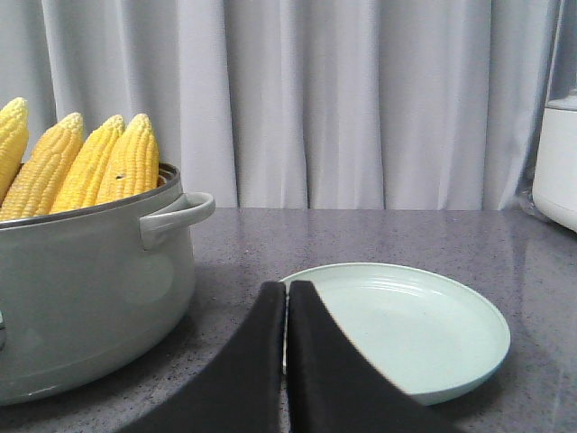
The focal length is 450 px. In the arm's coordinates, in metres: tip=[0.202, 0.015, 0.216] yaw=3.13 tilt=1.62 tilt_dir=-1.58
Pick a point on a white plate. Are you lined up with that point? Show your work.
White plate: pixel (427, 331)
Spot straight below the gripper: below the picture
Offset right in the picture ≈ 0.110 m
Offset up in the picture ≈ 0.209 m
Picture right, in the arm's axes = (cos(yaw), sin(yaw)) = (cos(3.13), sin(3.13)) = (-1.000, 0.012)
Picture up, in the arm's axes = (-sin(yaw), cos(yaw)) = (-0.012, -1.000)
Move = offset right × picture right + offset up × picture up = 0.110 × (-1.000, 0.012) + 0.209 × (-0.012, -1.000) = (-0.113, -0.208) m
Goal = tip + move = (0.202, 0.015) + (-0.113, -0.208) = (0.089, -0.193) m
Distance to move = √((-0.113)² + (-0.208)²) = 0.237 m
Lined up (within 0.02 m)? 0.237 ≥ 0.02, so no
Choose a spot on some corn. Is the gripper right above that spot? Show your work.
Corn: pixel (32, 191)
Spot straight below the gripper: below the picture
Offset right in the picture ≈ -0.224 m
Offset up in the picture ≈ 0.276 m
Picture right, in the arm's axes = (cos(yaw), sin(yaw)) = (cos(3.13), sin(3.13)) = (-1.000, 0.012)
Picture up, in the arm's axes = (-sin(yaw), cos(yaw)) = (-0.012, -1.000)
Move = offset right × picture right + offset up × picture up = -0.224 × (-1.000, 0.012) + 0.276 × (-0.012, -1.000) = (0.221, -0.279) m
Goal = tip + move = (0.202, 0.015) + (0.221, -0.279) = (0.423, -0.264) m
Distance to move = √(0.221² + (-0.279)²) = 0.356 m
Lined up (within 0.02 m)? 0.356 ≥ 0.02, so no
